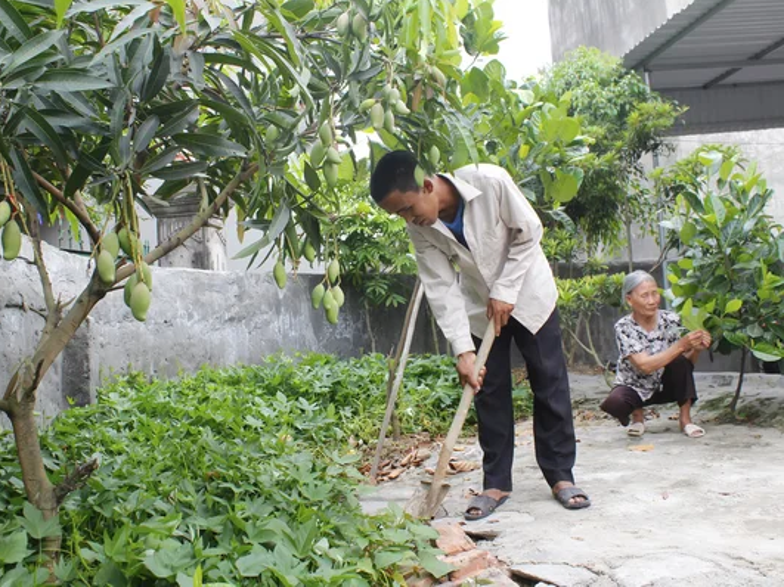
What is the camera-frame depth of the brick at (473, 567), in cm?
235.2
